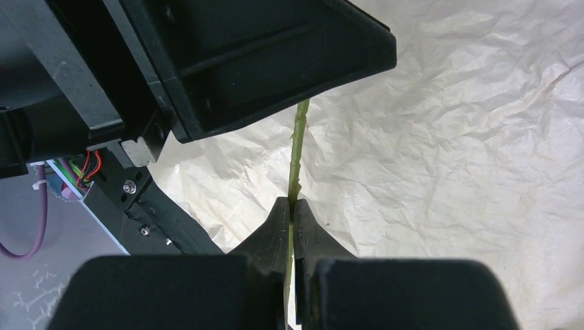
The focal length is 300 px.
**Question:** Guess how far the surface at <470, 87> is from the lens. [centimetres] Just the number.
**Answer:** 19.4

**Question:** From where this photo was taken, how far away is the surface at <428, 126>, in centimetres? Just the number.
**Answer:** 20.8

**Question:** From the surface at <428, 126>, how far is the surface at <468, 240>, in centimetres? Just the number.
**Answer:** 8.9

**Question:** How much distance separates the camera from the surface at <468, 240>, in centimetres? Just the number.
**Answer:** 21.6

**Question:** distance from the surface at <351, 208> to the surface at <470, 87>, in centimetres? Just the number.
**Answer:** 11.9

